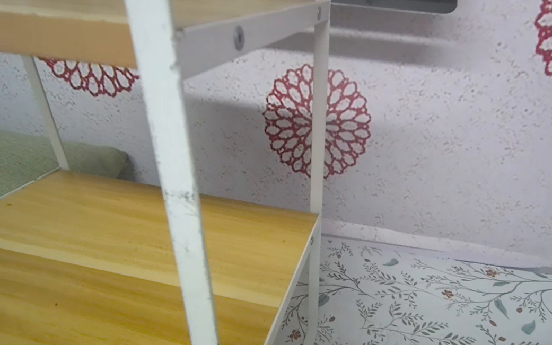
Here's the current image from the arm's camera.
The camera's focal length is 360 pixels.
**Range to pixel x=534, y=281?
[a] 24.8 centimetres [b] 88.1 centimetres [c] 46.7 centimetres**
[c]

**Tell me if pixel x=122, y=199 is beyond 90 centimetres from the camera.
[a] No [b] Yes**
[a]

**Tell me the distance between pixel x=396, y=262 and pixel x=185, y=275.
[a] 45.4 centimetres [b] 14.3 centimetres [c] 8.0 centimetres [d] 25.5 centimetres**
[a]

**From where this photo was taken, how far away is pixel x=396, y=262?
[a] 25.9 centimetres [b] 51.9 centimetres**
[b]

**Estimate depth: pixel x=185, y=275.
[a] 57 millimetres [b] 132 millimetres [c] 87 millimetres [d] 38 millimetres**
[b]

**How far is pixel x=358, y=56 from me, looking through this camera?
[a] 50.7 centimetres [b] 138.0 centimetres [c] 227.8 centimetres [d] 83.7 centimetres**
[a]

